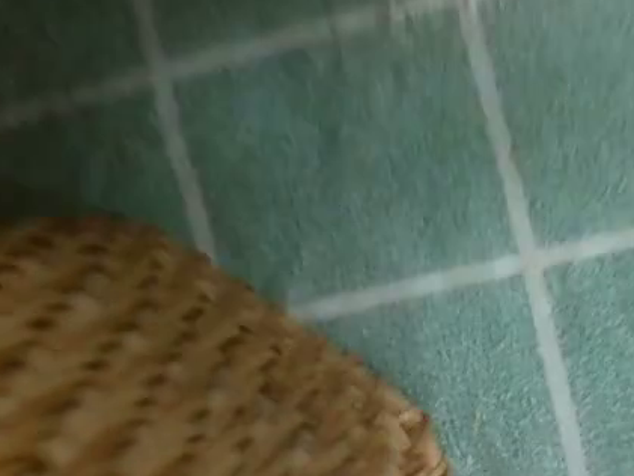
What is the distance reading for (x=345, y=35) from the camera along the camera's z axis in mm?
209

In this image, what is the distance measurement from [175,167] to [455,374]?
55mm

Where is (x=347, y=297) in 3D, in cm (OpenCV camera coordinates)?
(0.5, 0.9, 21.2)

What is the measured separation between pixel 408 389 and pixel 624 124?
0.05m

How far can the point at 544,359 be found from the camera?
0.20 metres

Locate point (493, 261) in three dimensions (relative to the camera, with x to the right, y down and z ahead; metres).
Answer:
(0.027, 0.004, 0.205)

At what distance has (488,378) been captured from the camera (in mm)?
206

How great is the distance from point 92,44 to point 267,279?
47mm

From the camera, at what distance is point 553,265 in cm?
20.3

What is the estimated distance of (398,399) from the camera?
20.7cm

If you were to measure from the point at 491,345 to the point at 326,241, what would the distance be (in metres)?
0.03

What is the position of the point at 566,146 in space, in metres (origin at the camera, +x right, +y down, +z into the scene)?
(0.037, -0.014, 0.201)

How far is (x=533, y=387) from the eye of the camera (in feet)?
0.67

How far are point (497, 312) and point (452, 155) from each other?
0.082 ft

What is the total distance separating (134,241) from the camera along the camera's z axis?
0.668 ft

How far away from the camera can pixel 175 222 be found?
0.715 ft

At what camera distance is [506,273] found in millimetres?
205

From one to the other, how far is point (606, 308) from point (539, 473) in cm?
2.7
